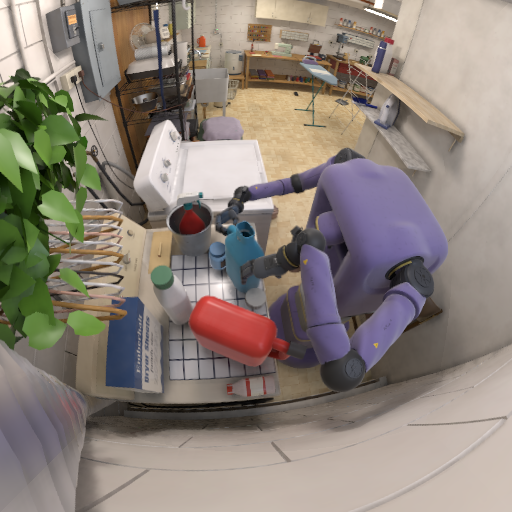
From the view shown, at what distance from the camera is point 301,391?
1.538m

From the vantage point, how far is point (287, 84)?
4.746 meters

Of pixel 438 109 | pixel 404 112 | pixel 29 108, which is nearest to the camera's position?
pixel 29 108

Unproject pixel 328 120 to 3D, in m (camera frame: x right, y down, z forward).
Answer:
(1.258, -2.351, 3.770)

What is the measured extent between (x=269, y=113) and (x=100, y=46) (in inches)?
131.09

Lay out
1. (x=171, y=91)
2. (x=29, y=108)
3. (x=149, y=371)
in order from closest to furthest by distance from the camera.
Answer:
(x=29, y=108) < (x=149, y=371) < (x=171, y=91)

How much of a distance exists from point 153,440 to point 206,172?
1269 mm

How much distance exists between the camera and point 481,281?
0.744m

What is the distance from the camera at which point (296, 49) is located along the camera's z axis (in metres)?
4.124

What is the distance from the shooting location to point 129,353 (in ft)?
1.715

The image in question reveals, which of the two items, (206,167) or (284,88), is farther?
(284,88)

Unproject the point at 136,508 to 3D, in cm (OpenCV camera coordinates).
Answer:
(-10.3, 21.8, 11.7)

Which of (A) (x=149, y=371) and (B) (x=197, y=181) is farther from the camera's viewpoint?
(B) (x=197, y=181)

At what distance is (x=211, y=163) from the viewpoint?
1380 millimetres

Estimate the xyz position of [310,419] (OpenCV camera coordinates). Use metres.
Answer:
(0.184, 0.551, 0.703)

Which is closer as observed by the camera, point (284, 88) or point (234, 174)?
point (234, 174)

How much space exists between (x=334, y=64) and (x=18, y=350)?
631.6 cm

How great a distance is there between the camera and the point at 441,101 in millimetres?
827

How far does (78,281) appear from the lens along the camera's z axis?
1.021 feet

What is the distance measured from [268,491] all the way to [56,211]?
14.53 inches

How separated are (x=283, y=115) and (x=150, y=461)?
4378 millimetres

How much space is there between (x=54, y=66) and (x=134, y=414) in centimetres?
189.5

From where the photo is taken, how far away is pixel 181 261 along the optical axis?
98.3cm
